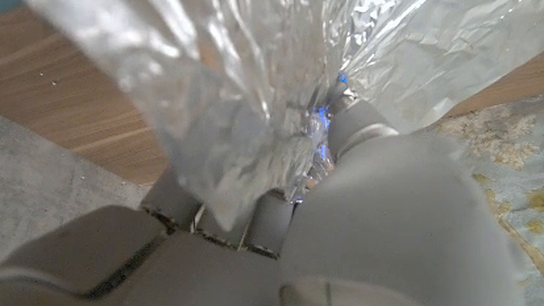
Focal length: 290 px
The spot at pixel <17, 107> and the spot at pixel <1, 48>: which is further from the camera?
The spot at pixel <17, 107>.

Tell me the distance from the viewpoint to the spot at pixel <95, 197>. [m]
~0.568 meters.

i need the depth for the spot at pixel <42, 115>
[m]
~0.455 meters.

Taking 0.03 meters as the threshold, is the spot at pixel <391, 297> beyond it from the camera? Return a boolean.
True

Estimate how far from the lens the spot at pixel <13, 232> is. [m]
~0.434 meters.

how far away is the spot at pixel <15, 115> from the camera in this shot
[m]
~0.454 meters.

